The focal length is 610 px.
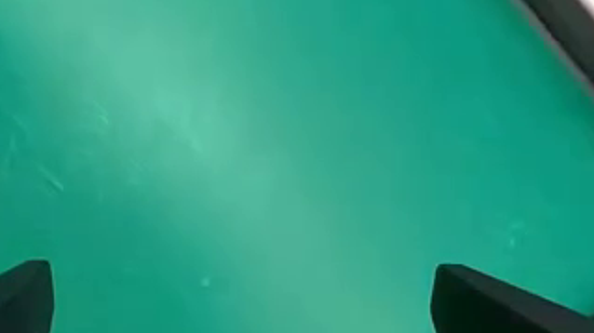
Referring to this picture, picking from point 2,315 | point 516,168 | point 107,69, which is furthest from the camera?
point 516,168

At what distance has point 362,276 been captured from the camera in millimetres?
371

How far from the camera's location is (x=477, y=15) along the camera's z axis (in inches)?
16.22

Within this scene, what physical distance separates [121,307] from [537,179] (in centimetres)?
26.6

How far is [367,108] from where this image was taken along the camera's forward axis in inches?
15.29

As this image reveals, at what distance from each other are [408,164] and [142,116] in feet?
0.545

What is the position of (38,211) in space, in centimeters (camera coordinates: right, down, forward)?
(-15.5, 2.7, 34.1)

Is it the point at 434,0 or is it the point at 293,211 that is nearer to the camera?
the point at 293,211

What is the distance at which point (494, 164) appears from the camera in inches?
15.67

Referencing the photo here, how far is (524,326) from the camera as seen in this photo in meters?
0.087

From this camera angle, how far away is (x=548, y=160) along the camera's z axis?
40.5 centimetres

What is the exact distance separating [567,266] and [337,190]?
0.481ft

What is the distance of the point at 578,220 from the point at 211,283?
228 mm

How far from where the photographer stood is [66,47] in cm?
35.9

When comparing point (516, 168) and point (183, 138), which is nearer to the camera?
point (183, 138)

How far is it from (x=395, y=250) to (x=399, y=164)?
52 mm

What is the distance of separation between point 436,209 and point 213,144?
0.465ft

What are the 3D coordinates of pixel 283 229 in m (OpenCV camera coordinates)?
(-0.009, 0.038, 0.367)

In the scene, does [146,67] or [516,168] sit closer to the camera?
[146,67]

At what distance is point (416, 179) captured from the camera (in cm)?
38.7

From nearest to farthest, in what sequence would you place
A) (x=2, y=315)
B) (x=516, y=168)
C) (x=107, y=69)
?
(x=2, y=315), (x=107, y=69), (x=516, y=168)

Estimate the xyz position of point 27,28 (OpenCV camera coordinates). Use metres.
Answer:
(-0.168, -0.086, 0.355)

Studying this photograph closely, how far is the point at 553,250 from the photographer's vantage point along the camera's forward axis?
0.397m
